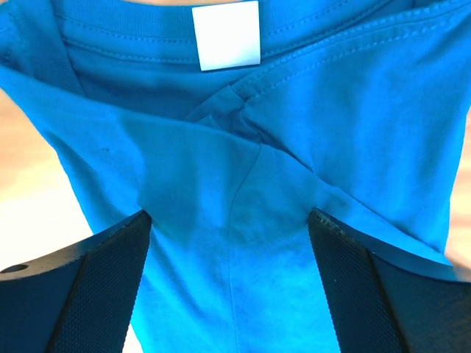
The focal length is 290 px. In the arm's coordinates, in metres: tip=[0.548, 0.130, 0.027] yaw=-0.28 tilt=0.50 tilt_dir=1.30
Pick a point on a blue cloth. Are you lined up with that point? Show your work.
Blue cloth: pixel (344, 126)
Where the gripper would land: (230, 214)
Gap right in the picture ≈ 0.051 m
Gap up in the picture ≈ 0.047 m
Picture right, in the arm's axes = (cos(yaw), sin(yaw)) = (cos(-0.28), sin(-0.28)) = (0.961, -0.276)
Picture up, in the arm's axes = (-sin(yaw), cos(yaw)) = (0.276, 0.961)
Move = gap right * picture right + gap up * picture up = 0.051 * (0.961, -0.276) + 0.047 * (0.276, 0.961) = (0.062, 0.031) m
New position = tip + move = (0.548, 0.130) + (0.062, 0.031) = (0.610, 0.161) m
Length of the move = sqrt(0.062^2 + 0.031^2) = 0.069 m
Lined up (within 0.02 m)? 0.069 >= 0.02, so no
